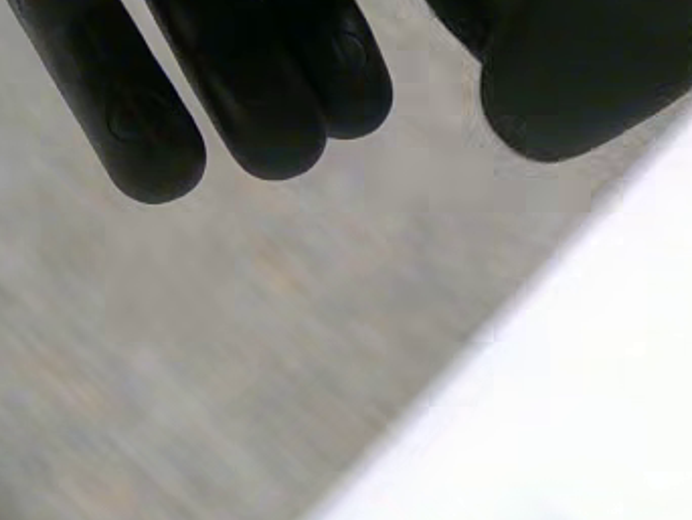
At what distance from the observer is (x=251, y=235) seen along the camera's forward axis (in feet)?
1.892

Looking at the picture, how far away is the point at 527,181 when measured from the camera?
0.617 metres

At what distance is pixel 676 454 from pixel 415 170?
28.8 centimetres

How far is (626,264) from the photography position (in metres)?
0.542

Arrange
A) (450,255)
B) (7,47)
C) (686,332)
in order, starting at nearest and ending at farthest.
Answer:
(686,332), (7,47), (450,255)

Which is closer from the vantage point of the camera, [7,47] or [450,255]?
[7,47]

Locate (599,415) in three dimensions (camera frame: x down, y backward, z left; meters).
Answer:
(0.085, -0.442, -0.140)

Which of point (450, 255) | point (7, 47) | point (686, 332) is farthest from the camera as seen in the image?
point (450, 255)

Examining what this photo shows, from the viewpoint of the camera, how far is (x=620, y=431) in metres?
0.421

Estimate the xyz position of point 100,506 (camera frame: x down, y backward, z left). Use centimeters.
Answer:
(17.3, -58.1, 17.3)

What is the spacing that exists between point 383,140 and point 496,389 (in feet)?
0.643

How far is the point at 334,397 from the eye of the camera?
607 millimetres

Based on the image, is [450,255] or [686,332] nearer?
[686,332]

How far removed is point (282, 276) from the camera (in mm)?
586

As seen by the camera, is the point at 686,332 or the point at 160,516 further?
the point at 160,516

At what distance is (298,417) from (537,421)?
192 mm

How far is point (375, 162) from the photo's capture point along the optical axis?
589mm

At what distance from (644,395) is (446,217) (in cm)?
22.4

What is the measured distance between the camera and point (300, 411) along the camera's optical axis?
23.71 inches

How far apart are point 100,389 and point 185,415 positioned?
2.45 inches

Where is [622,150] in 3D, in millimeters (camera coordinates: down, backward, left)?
(-89, -631, -224)

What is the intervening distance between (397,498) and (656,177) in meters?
0.307

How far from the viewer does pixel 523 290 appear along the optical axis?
0.626 metres
